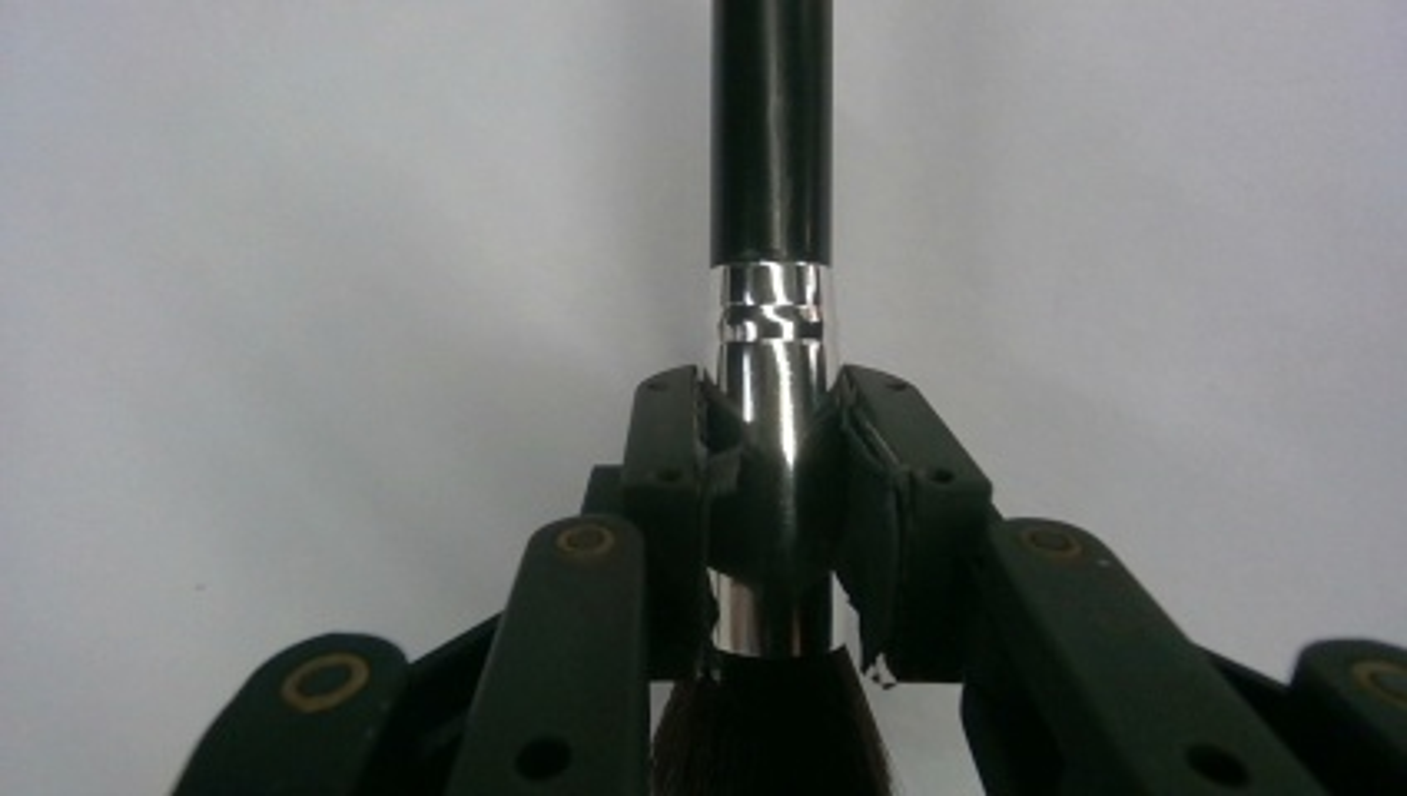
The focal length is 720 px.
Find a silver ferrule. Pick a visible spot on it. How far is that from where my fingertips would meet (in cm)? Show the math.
Where the fingertips would meet: at (759, 439), depth: about 11.2 cm
Silver ferrule: at (768, 373), depth: about 9.0 cm
Ahead = object depth - fingertip depth = 9.0 - 11.2 = -2.2 cm
Right of the fingertips: about -0.1 cm
Down from the fingertips: about -1.0 cm
Straight-line distance = sqrt(ahead^2 + right^2 + down^2) = sqrt((-2.2)^2 + (-0.1)^2 + (-1.0)^2) = 2.4 cm
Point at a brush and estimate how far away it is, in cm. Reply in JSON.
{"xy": [764, 731], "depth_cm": 8.2}
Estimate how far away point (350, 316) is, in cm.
15.8
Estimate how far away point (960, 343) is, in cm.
14.8
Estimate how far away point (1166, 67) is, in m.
0.147
